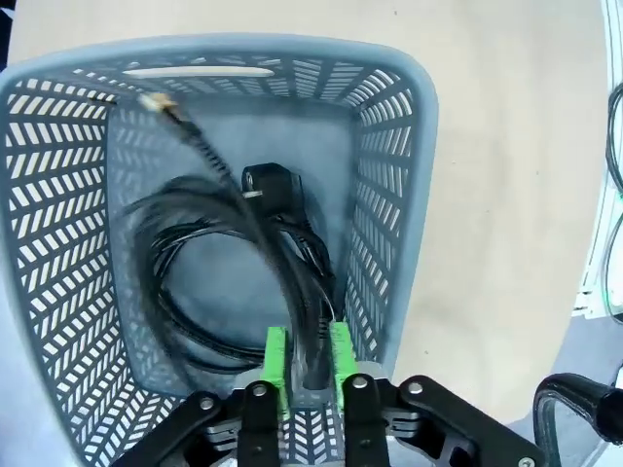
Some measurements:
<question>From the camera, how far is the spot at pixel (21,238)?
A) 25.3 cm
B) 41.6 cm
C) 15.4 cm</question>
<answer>C</answer>
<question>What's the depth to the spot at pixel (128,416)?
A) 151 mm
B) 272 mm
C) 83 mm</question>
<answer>B</answer>
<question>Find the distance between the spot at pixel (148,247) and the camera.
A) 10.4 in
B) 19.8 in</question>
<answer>A</answer>
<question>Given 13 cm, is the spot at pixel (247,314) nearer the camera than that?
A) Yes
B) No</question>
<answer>B</answer>
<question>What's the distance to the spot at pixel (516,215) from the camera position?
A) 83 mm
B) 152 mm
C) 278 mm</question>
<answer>C</answer>
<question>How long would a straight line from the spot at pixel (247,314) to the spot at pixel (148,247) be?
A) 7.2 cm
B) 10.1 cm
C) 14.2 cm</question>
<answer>B</answer>
